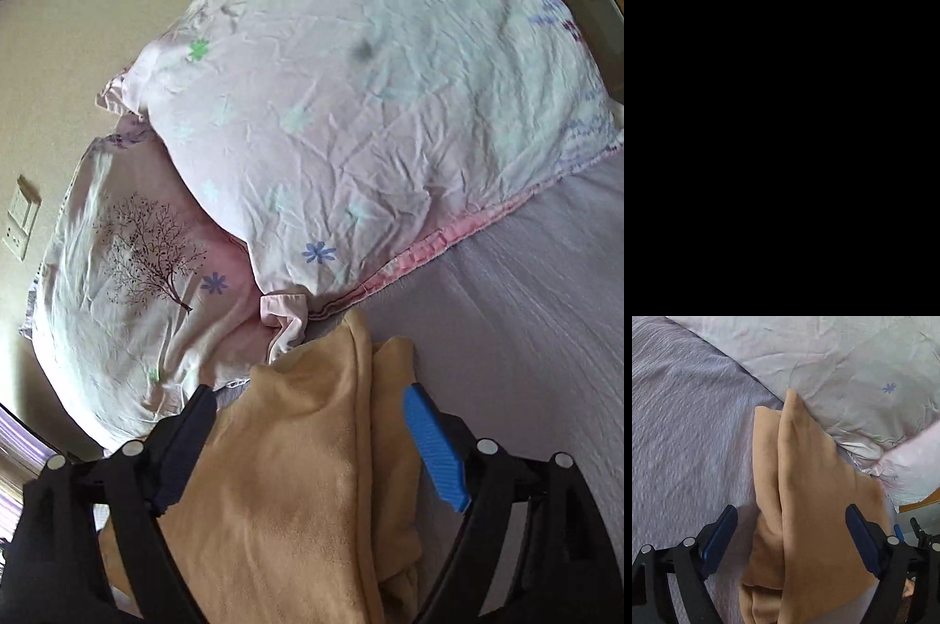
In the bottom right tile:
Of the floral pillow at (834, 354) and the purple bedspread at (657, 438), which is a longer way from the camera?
The floral pillow
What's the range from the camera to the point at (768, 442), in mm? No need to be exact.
151 mm
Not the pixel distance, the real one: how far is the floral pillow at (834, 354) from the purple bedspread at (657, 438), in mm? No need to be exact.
171 mm
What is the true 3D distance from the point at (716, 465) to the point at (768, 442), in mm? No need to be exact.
53 mm
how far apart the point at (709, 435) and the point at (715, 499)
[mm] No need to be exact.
51 mm
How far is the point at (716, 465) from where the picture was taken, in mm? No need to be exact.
122 mm
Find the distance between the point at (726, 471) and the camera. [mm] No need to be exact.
128 mm
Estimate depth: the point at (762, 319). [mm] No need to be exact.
105 mm
